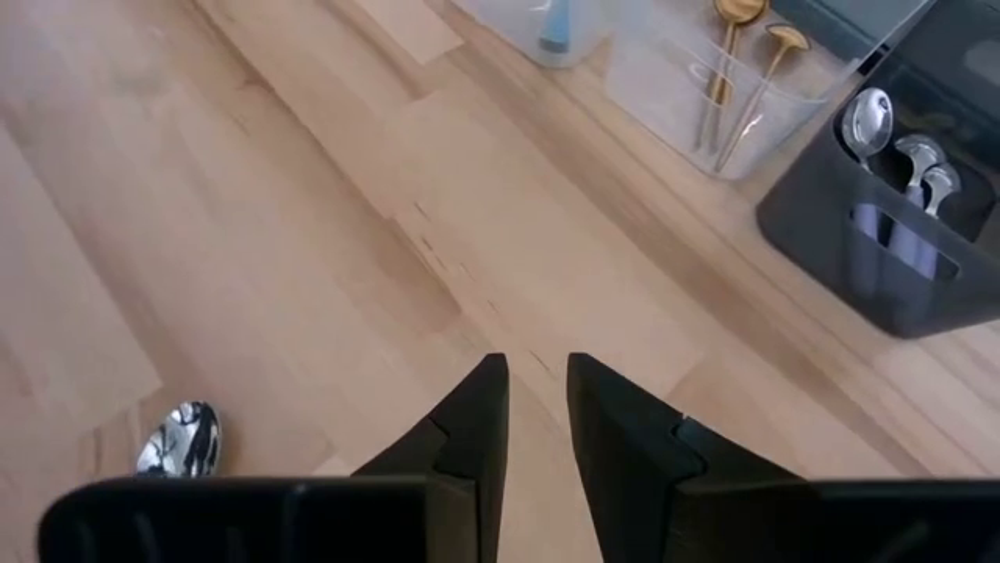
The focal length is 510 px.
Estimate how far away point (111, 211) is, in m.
0.28
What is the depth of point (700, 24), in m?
0.41
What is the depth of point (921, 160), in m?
0.35
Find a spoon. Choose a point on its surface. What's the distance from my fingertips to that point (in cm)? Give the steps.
Where the fingertips would meet: at (545, 371), depth ≈ 10.9 cm
Spoon: at (178, 454), depth ≈ 21.8 cm
Ahead = object depth - fingertip depth = 21.8 - 10.9 = 10.9 cm
Right of the fingertips ≈ -14.8 cm
Down from the fingertips ≈ 5.5 cm
Distance = √(ahead² + right² + down²) = √(10.9² + (-14.8)² + 5.5²) = 19.2 cm
